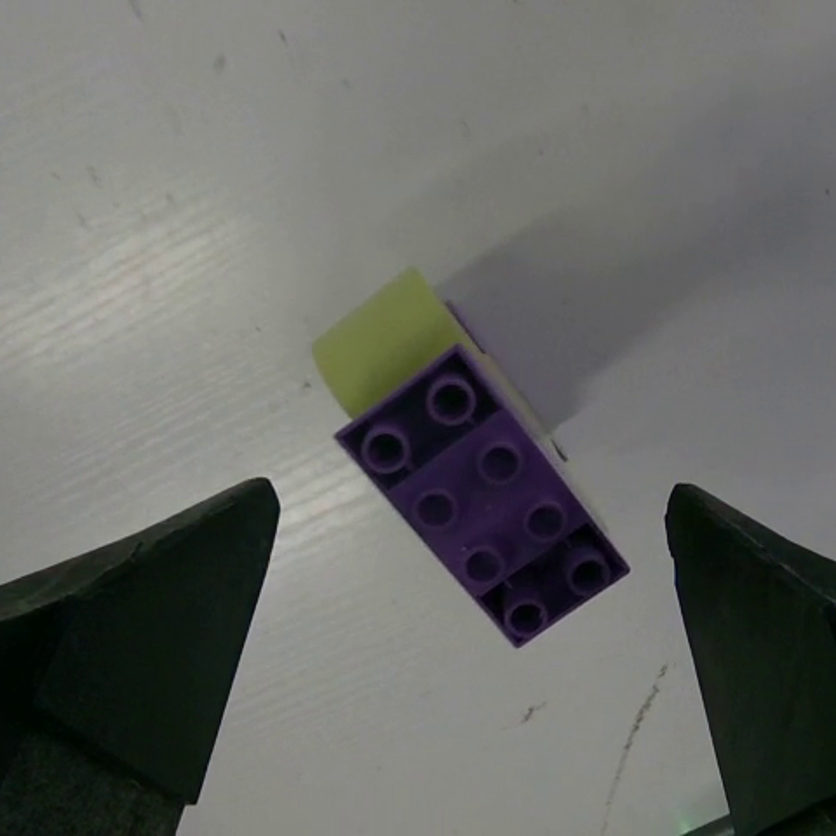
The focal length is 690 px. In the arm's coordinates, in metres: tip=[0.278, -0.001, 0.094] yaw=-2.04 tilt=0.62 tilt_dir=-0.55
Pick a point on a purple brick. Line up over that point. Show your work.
Purple brick: pixel (483, 493)
Going straight down, the gripper lands at: (467, 499)
Gap right in the image: about 0.003 m
Gap up in the image: about 0.005 m
Image right, in the arm's axes = (cos(yaw), sin(yaw)) = (cos(-2.04), sin(-2.04)) = (-0.452, -0.892)
Image up, in the arm's axes = (-sin(yaw), cos(yaw)) = (0.892, -0.452)
Move = gap right * image right + gap up * image up = 0.003 * (-0.452, -0.892) + 0.005 * (0.892, -0.452) = (0.003, -0.005) m
New position = tip + move = (0.278, -0.001) + (0.003, -0.005) = (0.281, -0.006) m
Distance to move = sqrt(0.003^2 + (-0.005)^2) = 0.006 m
Lined up before moving (within 0.02 m)? 0.006 < 0.02, so yes
